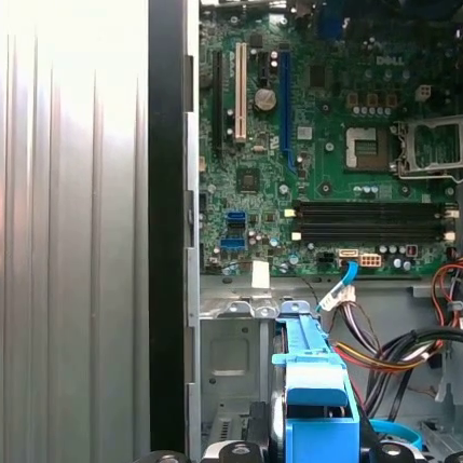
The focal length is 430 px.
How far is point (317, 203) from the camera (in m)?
0.395
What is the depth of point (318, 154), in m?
0.401
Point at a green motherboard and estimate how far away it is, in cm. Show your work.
Pixel: (328, 135)
Endpoints: (333, 272), (337, 40)
Span in the image = sqrt((337 - 333)^2 + (272 - 40)^2) = 232 px
True span ≈ 22.0 cm
Depth = focal length * true span / span in the image = 430 * 22.0 / 232 = 40.8 cm
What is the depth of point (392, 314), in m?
0.419
